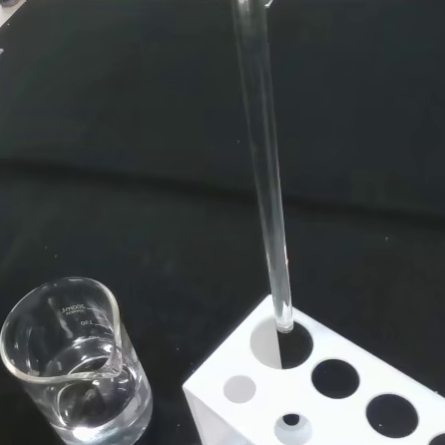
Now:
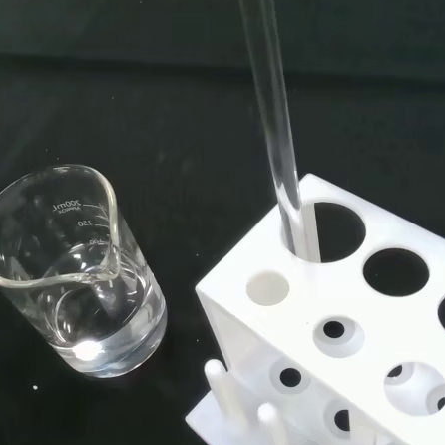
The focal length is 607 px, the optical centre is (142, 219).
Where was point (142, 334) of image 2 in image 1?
[132, 419]
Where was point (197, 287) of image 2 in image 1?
[183, 386]
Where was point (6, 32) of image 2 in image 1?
[9, 137]
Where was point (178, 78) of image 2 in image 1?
[161, 190]
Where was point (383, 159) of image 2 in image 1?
[331, 272]
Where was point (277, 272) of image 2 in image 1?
[247, 377]
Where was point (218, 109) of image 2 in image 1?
[195, 219]
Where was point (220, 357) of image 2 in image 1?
[199, 442]
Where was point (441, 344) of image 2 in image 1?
[368, 437]
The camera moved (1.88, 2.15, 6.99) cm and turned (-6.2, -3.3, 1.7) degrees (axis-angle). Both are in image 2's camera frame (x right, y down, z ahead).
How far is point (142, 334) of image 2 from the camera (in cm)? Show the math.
Match in image 1: (132, 419)
Lens distortion: small
With the camera's turn undone = (132, 419) rotated by (6.2, 3.3, -1.7) degrees = (172, 348)
Shift in x = 172 - 142 = 30 px
Pixels from centre = 172 - 142 = 30 px
Depth = (focal length * move right - pixels from centre * move ahead) / shift = (607 * 1.88 - 30 * 6.99) / 30 = (1141.16 - 209.7) / 30 = 931.46 / 30 = 31.0 cm
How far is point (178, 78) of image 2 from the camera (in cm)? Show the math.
Match in image 1: (161, 190)
Lens distortion: small
With the camera's turn undone = (161, 190) rotated by (6.2, 3.3, -1.7) degrees = (195, 122)
Shift in y = 122 - 78 = 44 px
Pixels from centre = 122 - 219 = -97 px
Depth = (focal length * move down - pixels from centre * move ahead) / shift = (607 * 2.15 - (-97) * 6.99) / 44 = (1305.05 - (-678.03)) / 44 = 1983.08 / 44 = 45.1 cm
